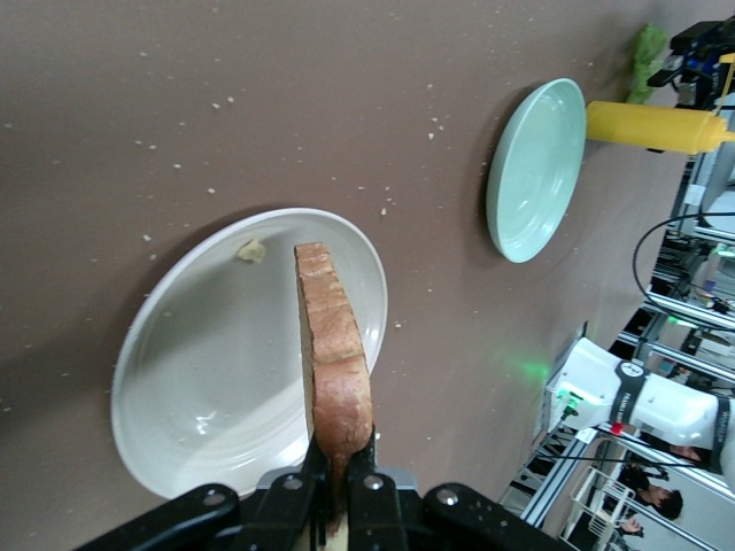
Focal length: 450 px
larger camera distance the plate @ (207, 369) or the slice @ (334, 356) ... The plate.
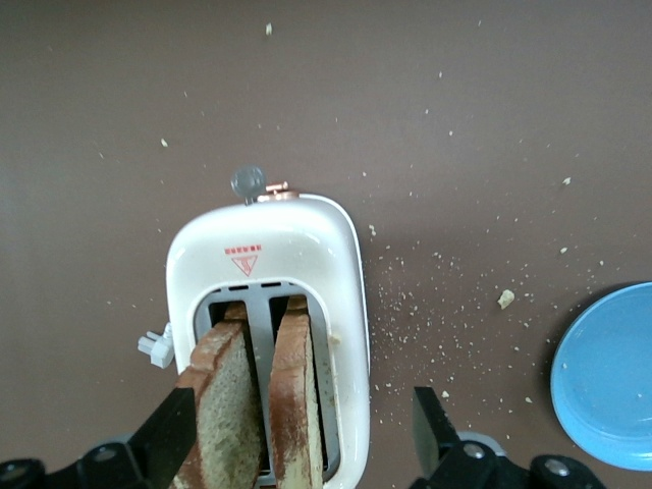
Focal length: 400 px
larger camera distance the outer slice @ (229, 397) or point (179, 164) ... Point (179, 164).
